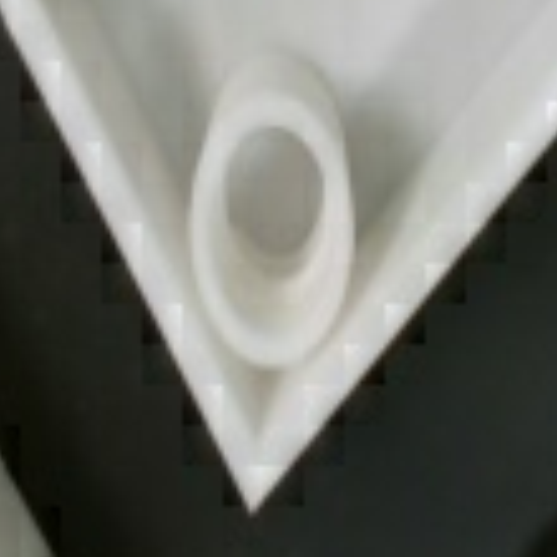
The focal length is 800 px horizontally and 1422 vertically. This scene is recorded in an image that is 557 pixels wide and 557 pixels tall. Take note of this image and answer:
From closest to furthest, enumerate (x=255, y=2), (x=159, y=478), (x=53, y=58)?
(x=53, y=58), (x=255, y=2), (x=159, y=478)

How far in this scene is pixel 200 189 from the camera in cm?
16.3

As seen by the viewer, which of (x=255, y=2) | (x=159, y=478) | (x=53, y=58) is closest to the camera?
(x=53, y=58)

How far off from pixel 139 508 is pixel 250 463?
46 mm

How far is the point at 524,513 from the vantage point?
0.199 m

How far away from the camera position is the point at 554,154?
18.2 centimetres

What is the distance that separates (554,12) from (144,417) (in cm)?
11.0

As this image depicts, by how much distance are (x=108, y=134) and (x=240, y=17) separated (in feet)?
0.114

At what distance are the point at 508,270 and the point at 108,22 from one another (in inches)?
3.86

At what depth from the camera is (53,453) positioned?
0.662 ft

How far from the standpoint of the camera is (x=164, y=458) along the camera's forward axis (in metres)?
0.201

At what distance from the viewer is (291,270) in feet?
0.598

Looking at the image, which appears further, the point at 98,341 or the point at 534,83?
the point at 98,341

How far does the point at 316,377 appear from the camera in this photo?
0.547 feet

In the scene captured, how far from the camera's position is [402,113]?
182 millimetres

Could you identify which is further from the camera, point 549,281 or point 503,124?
point 549,281

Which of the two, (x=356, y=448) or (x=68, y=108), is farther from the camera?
(x=356, y=448)

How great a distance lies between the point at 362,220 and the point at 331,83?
0.020 m

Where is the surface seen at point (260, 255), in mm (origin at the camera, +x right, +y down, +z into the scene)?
(-4, -3, 187)

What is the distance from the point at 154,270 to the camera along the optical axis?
16.4 centimetres

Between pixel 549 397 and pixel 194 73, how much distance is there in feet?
0.316

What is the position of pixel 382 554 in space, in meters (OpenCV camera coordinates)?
(0.026, 0.039, 0.203)

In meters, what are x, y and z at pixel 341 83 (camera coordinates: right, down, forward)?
(0.014, -0.025, 0.181)
